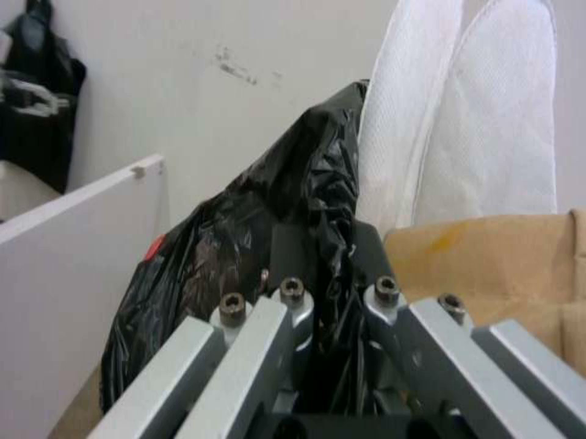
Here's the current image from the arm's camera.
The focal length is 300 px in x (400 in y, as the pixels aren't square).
distance from camera to the surface at x=94, y=99, in m? Answer in JSON.
=> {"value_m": 0.840}
Let me know the depth of the surface at x=155, y=35. Answer in m. Answer in JSON.
=> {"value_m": 0.814}
Camera distance of the surface at x=406, y=20, in m? Answer in JSON.
=> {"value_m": 0.135}
Range to the surface at x=500, y=77, in m? Answer in JSON.
=> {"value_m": 0.169}
Work out how far the surface at x=22, y=139 is from the camera's viewpoint. Answer in m. Answer in JSON.
=> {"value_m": 0.801}
For the log: distance between the surface at x=22, y=139 and the surface at x=500, y=77, in m? Answer in JSON.
=> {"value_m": 1.071}
is the camera less than 0.071 m away from the surface at x=381, y=86
Answer in JSON.
=> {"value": false}
Let me know the depth of the surface at x=415, y=80. Answer in m. Answer in JSON.
=> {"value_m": 0.145}
